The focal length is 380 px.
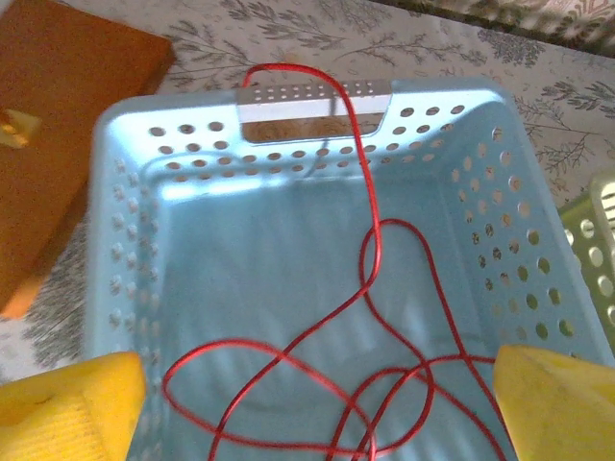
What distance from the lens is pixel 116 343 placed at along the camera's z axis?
15.5 cm

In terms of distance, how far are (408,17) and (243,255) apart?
254mm

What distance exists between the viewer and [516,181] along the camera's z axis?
193 mm

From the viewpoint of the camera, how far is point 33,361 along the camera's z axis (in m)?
0.211

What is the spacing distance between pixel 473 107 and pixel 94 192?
0.196 m

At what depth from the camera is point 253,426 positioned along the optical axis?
0.207 meters

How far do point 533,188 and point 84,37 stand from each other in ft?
1.014

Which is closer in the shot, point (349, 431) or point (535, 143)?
point (349, 431)

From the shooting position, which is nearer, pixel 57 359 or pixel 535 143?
pixel 57 359

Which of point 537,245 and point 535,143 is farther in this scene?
point 535,143

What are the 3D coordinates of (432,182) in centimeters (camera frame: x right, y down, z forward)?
(8.6, -3.4, 26.2)

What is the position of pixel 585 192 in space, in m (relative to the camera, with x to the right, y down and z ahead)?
(0.139, -0.020, 0.188)

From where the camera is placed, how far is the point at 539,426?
7.6 cm

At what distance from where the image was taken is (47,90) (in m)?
0.251

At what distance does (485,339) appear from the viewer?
229 mm

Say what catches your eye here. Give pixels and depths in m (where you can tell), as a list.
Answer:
- flat orange-brown board [67,126]: 0.244 m
- thin red cable [377,254]
- pale blue perforated plastic basket [279,226]: 0.247 m

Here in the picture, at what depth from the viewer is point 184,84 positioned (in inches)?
11.08

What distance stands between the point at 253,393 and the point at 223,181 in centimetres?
13.0
